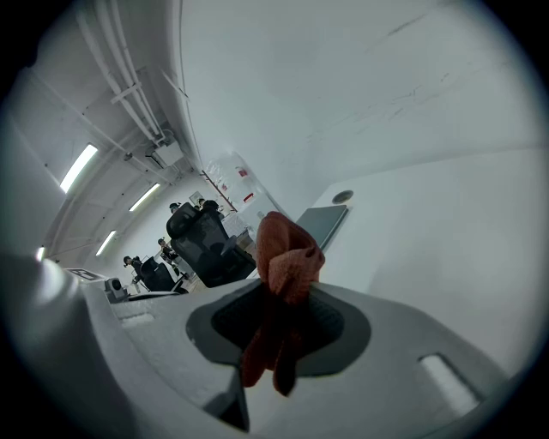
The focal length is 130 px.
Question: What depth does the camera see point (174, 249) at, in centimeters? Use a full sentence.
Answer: The range from the camera to point (174, 249) is 91.0 cm.

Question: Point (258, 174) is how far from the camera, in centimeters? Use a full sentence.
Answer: The range from the camera to point (258, 174) is 102.3 cm.

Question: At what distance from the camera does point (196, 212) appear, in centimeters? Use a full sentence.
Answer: Measured from the camera, point (196, 212) is 93.3 cm away.

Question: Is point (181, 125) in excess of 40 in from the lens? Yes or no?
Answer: yes

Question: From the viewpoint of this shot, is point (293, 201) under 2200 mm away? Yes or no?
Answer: yes

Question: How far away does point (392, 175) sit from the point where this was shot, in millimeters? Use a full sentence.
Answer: The depth of point (392, 175) is 274 mm.

